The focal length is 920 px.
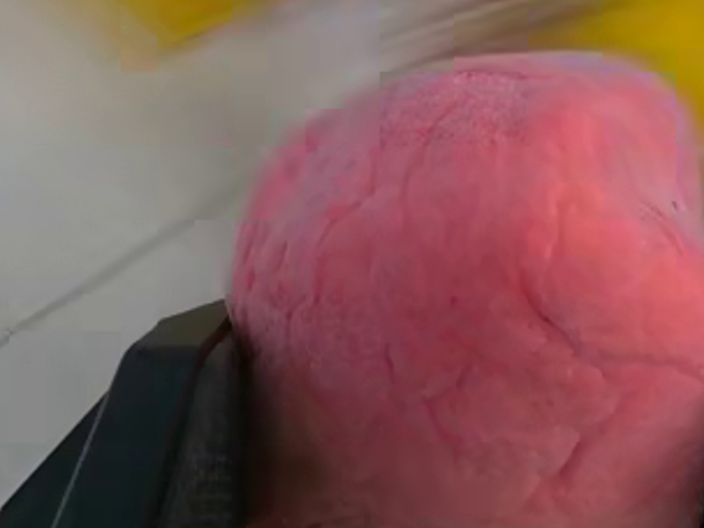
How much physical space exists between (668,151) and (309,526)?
0.163 feet

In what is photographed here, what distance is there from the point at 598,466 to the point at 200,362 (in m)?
0.04

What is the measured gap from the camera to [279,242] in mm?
88

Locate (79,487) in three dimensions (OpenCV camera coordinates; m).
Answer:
(-0.020, 0.016, 0.067)

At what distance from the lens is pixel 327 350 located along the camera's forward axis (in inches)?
3.18

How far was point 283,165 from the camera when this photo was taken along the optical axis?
9.5 cm

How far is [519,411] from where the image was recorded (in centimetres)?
7.5

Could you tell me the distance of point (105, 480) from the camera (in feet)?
0.22

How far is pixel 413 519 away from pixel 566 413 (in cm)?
1.7

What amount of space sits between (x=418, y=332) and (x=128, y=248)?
0.24 m

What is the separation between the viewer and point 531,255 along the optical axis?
7.5 centimetres

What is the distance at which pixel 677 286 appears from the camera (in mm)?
77

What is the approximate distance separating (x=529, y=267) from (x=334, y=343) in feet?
0.06

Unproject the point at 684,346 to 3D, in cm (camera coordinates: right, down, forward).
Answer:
(2.8, 0.7, 7.6)

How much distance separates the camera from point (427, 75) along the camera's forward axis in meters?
0.09

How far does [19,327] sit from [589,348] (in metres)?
0.24

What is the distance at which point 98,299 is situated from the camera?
11.27 inches

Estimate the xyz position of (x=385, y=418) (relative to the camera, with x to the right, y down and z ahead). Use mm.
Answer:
(3, 13, 78)
